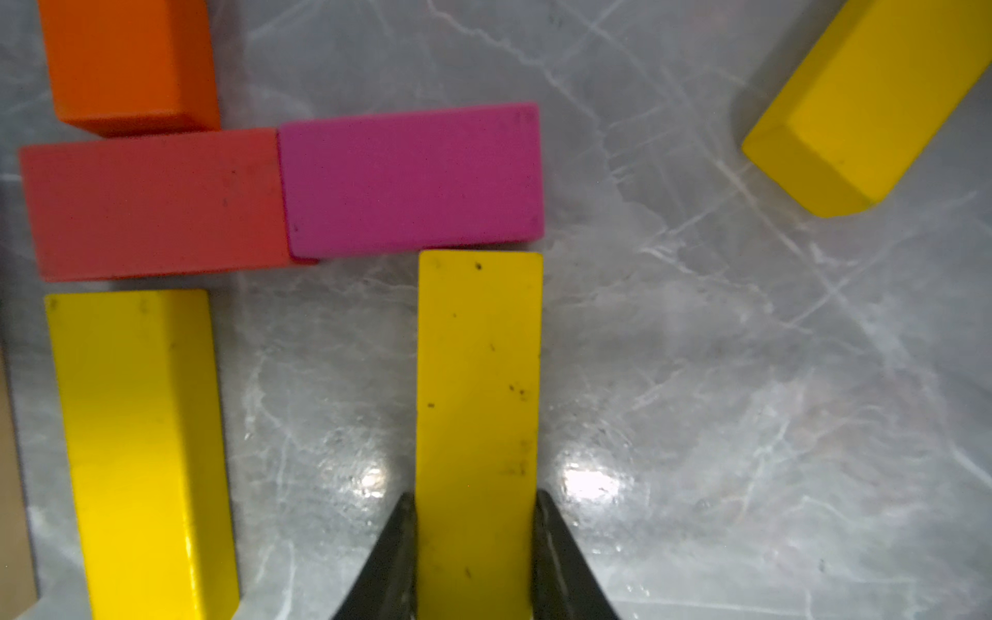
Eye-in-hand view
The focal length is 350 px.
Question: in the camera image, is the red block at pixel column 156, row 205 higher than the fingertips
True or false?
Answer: true

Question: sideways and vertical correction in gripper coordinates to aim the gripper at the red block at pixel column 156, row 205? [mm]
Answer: left by 75 / up by 73

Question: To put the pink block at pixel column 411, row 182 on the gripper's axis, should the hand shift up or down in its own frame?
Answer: up

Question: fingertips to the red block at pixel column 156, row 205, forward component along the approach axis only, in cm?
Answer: 2.0

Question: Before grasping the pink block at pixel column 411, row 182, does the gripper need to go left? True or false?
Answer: true

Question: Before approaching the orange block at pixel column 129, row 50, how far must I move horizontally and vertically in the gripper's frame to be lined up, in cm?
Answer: left by 7.9 / up by 10.2

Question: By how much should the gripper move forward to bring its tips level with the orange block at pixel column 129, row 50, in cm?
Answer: 3.2

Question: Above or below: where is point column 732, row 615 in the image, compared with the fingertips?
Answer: below

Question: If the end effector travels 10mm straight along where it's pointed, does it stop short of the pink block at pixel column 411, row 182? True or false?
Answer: true

